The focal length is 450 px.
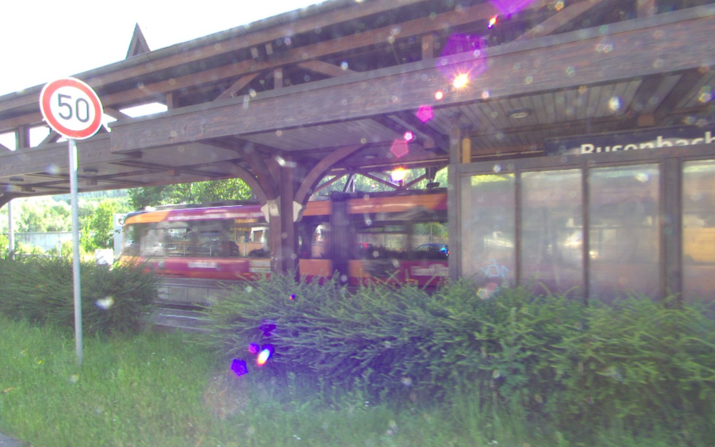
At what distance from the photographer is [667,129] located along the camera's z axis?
243 inches

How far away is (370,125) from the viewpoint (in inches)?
212

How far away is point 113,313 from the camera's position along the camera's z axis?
5.73 meters

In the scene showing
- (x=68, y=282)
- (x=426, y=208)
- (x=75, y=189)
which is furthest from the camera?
(x=426, y=208)

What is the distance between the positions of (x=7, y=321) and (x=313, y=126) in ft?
19.5

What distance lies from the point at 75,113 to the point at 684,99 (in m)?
6.30

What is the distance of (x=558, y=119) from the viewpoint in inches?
216

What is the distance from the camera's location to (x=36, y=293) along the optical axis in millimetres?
6356

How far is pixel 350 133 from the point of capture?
5841mm

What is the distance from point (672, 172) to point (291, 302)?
11.7 ft

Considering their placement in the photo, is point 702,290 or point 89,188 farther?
point 89,188

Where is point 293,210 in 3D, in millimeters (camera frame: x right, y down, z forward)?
(-1049, -203, 7212)

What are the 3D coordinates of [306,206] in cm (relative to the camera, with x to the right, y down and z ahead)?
(-84, -27, 731)

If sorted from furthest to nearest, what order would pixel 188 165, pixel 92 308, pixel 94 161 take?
pixel 188 165 → pixel 94 161 → pixel 92 308

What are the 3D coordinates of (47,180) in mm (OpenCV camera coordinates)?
(-6892, -928, 9560)

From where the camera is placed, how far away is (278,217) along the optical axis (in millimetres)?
7216

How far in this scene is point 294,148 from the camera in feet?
22.5

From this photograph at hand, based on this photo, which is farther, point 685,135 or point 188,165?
point 188,165

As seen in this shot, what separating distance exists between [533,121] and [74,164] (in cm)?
694

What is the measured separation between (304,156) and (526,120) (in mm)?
3630

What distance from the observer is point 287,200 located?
23.9 feet

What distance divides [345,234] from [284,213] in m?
8.48
